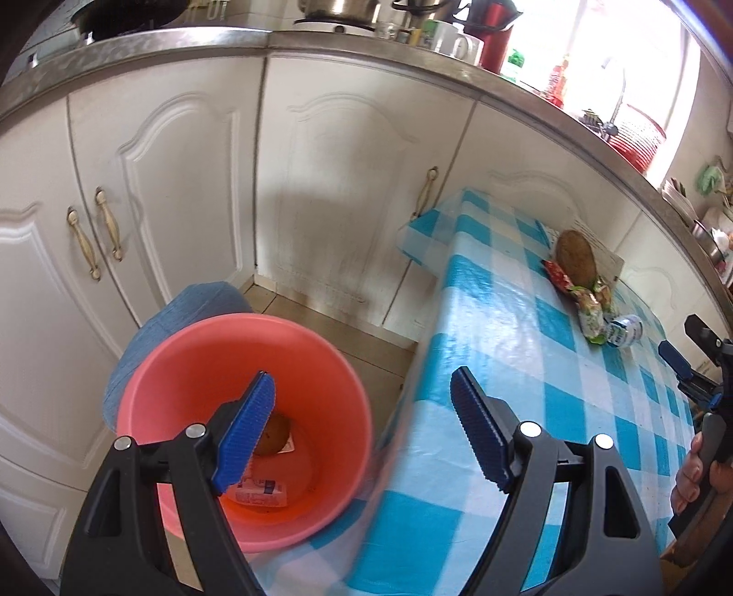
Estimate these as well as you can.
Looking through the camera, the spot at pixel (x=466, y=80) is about 12.7 in away.
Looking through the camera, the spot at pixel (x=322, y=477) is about 13.3 in away.
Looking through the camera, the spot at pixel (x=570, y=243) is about 11.7 in away.
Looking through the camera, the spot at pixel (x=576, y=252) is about 11.6 in away.
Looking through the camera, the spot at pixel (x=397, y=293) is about 27.7 in away.
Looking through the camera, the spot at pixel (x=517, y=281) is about 10.7 in away.
